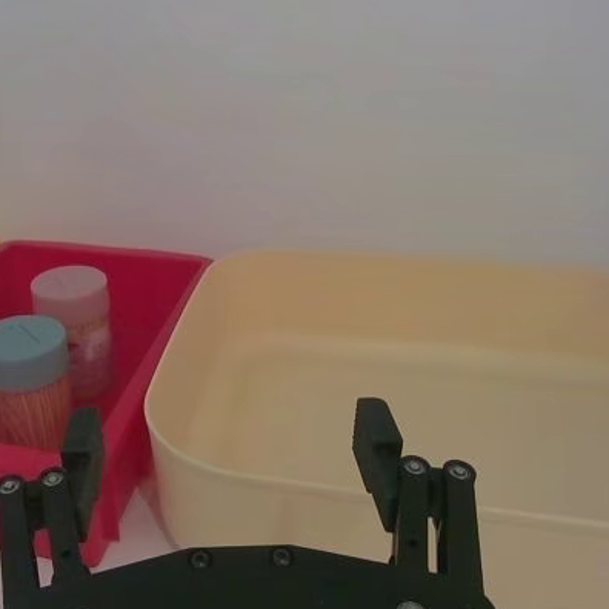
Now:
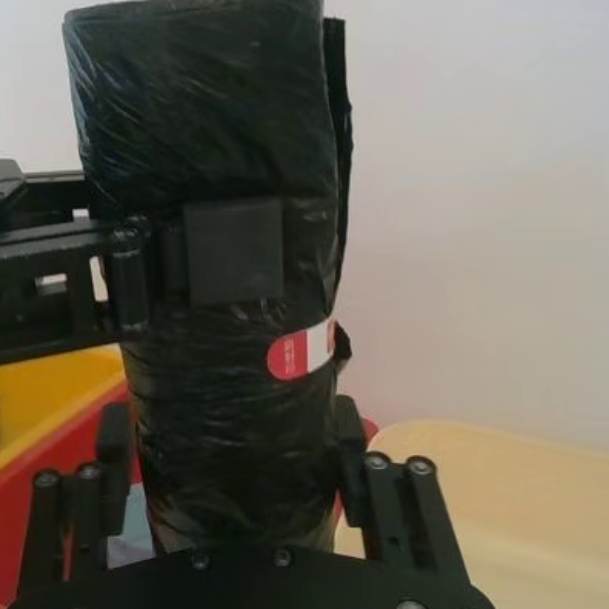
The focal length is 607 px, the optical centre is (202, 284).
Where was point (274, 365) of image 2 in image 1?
moved
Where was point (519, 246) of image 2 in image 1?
[318, 83]
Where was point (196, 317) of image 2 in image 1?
moved
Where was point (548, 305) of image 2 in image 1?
[347, 132]
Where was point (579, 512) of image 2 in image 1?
[382, 299]
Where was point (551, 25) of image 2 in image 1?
out of view
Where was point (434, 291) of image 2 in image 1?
[256, 134]
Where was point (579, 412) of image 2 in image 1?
[380, 223]
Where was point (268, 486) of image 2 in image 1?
moved
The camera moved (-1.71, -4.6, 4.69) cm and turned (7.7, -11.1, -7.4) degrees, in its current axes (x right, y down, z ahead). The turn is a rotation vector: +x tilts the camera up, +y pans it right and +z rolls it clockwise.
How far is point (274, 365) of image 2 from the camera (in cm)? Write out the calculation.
In image 1: it moved, so can't triangulate
Estimated depth ≈ 12.2 cm
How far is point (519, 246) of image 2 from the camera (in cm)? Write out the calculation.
In image 1: (318, 83)
Lens distortion: small
With the camera's turn undone = (318, 83) rotated by (-7.7, 11.1, 7.4) degrees = (461, 185)
Shift in y = 185 - 246 = -61 px
Pixels from centre = 185 - 284 = -99 px
Depth = (focal length * move down - pixels from centre * move ahead) / shift = (607 * (-4.6) - (-99) * 4.69) / (-61) = (-2792.2 - (-464.31)) / (-61) = -2327.89 / (-61) = 38.2 cm
